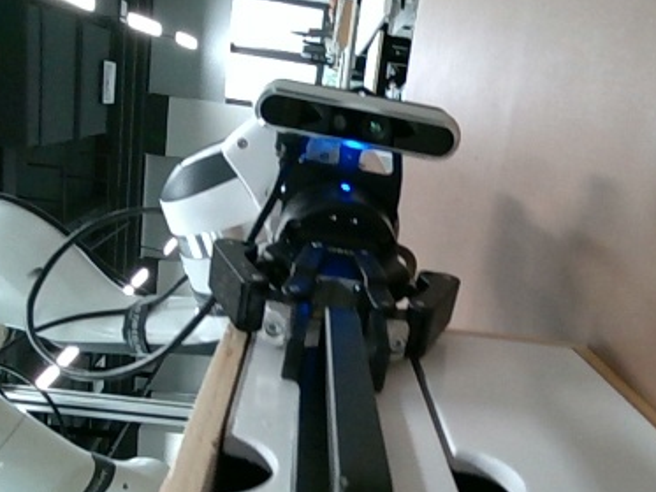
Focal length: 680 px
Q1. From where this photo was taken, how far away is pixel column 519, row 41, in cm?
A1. 60.9 centimeters, roughly.

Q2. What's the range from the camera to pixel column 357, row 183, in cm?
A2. I'd estimate 39.2 centimeters.

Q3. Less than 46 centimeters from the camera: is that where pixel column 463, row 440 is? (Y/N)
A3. Y

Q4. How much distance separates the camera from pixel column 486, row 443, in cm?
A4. The camera is 24.8 centimeters from pixel column 486, row 443.

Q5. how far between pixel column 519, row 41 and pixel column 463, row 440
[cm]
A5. Around 45.9 centimeters.

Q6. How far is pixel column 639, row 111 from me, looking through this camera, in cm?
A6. The depth is 36.5 centimeters.

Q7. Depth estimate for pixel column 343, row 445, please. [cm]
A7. About 16.7 centimeters from the camera.

